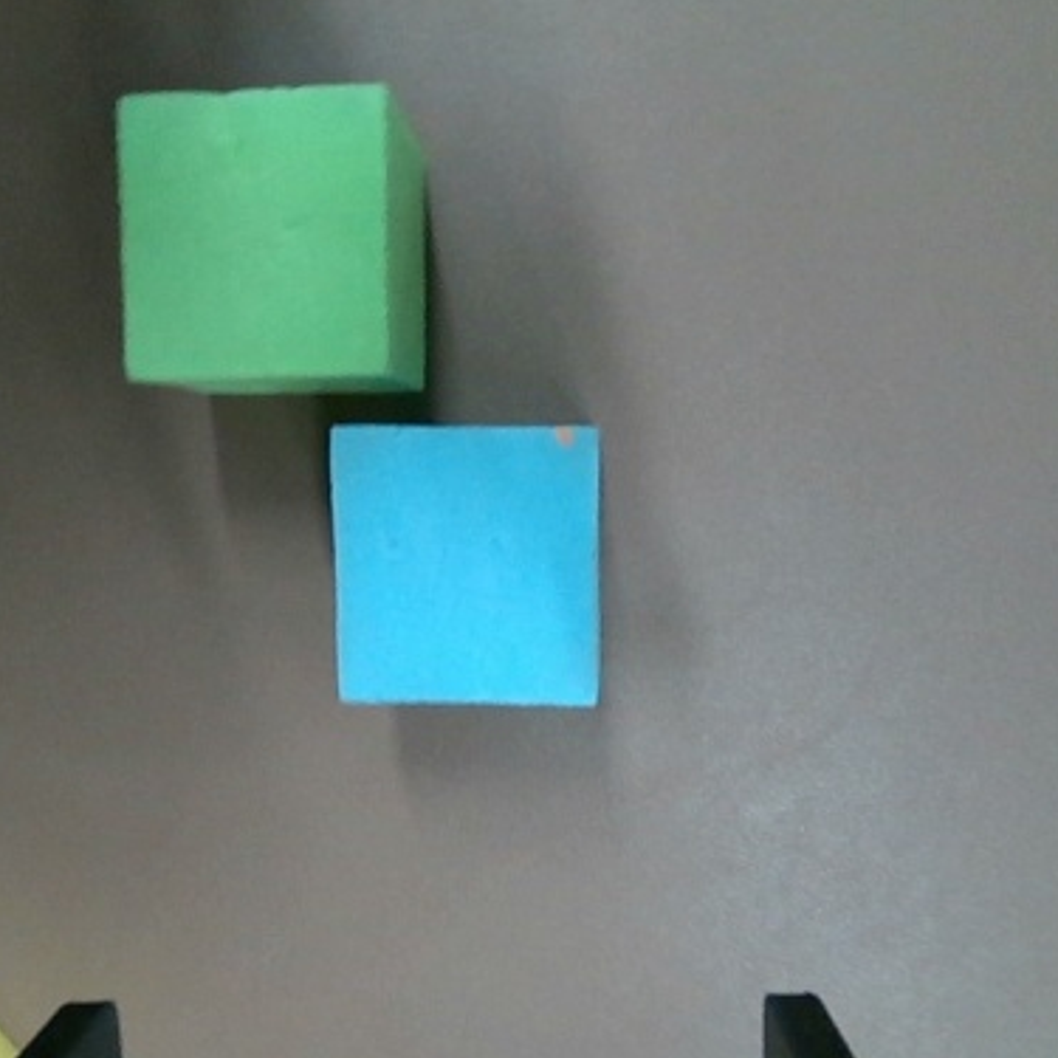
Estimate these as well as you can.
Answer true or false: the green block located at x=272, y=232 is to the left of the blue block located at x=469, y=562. True
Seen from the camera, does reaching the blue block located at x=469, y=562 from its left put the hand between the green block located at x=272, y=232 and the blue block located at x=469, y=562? Yes
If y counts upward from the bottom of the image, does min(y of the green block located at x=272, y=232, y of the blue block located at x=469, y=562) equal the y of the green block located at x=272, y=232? No
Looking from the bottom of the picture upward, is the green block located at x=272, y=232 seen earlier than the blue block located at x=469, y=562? No
